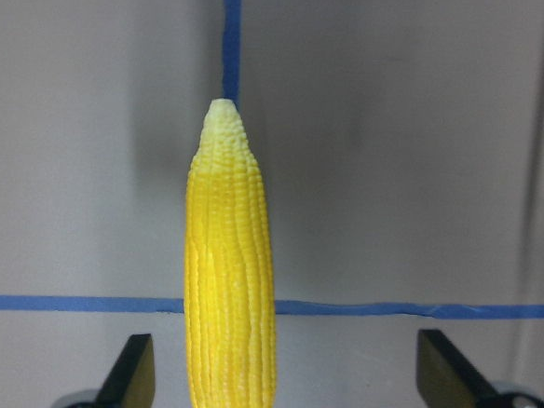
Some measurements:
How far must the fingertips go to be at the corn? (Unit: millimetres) 67 mm
